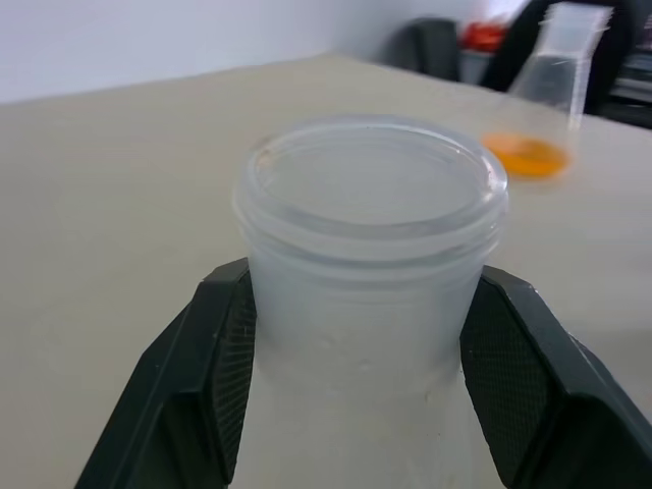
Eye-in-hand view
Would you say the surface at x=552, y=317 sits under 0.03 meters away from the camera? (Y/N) N.
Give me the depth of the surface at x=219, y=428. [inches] Approximately 2.4 inches.
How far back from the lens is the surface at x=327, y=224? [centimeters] Approximately 6.7 centimeters.
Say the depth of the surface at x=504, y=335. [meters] Approximately 0.068 meters.
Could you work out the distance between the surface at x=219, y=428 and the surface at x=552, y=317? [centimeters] Approximately 5.7 centimeters.
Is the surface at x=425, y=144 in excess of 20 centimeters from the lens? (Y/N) N.
